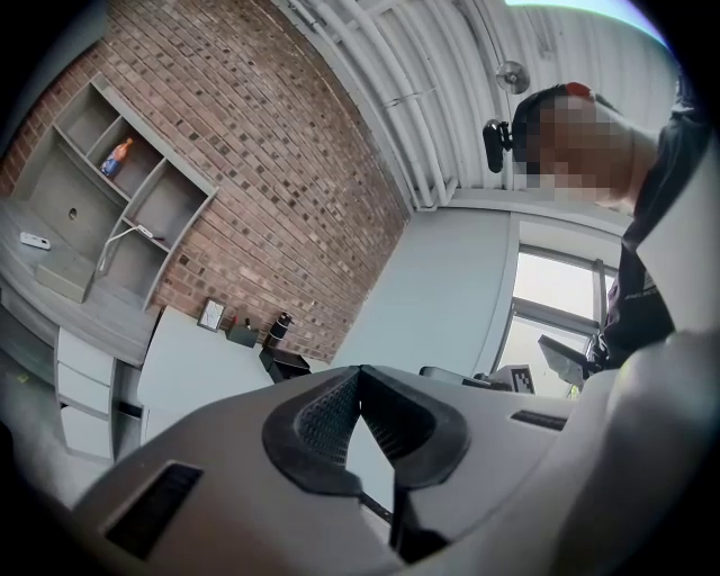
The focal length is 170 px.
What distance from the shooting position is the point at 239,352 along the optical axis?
0.692 meters

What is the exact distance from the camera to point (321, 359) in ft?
4.476

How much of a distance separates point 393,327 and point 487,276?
2.878 feet

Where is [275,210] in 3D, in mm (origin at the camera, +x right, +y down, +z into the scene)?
(-469, -408, 836)

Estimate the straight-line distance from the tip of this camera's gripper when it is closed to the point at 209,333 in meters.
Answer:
0.926

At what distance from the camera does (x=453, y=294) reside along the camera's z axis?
124.3cm

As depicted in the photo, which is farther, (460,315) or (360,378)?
(460,315)

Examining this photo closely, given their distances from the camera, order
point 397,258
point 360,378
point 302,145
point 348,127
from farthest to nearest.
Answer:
point 397,258 → point 348,127 → point 302,145 → point 360,378

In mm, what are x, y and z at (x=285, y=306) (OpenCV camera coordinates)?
(-476, 139, 1021)

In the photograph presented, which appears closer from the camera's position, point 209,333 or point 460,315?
point 209,333

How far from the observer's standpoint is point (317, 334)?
1272mm

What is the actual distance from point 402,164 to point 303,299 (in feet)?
4.641

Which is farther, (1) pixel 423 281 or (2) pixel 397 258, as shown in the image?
(2) pixel 397 258

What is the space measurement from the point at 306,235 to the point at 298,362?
0.758 meters

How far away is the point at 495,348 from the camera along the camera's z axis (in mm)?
893

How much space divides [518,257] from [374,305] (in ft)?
4.301

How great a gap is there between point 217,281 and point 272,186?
579 mm

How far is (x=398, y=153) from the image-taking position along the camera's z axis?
1231 mm

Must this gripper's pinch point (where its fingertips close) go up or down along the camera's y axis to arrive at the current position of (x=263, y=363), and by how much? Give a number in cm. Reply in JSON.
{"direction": "down", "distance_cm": 34.1}

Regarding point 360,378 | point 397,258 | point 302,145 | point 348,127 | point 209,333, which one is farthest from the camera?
point 397,258

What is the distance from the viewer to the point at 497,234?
126.8 centimetres

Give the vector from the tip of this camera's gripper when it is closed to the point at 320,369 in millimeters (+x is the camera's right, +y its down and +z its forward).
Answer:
(-305, 575, 1050)

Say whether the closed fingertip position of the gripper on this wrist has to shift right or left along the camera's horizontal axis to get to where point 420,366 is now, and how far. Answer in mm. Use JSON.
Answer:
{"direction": "right", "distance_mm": 423}

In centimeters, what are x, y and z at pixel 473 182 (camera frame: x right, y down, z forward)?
(118.8, -107.7, 143.7)

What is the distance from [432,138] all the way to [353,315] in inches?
71.48

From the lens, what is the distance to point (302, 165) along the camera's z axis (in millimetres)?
863

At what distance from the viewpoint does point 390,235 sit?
65.79 inches
